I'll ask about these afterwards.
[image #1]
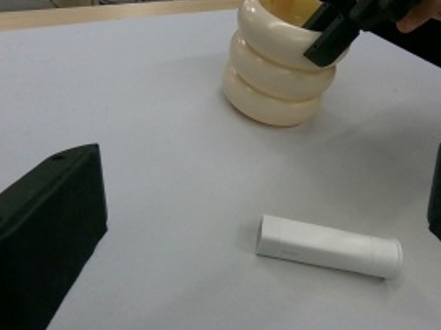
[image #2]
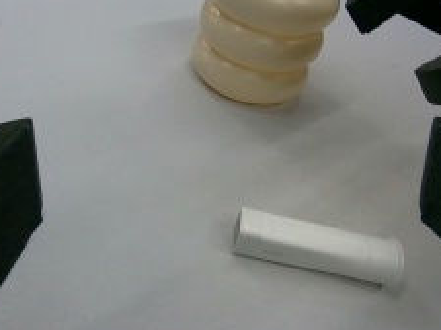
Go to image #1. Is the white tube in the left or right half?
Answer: right
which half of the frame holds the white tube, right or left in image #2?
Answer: right
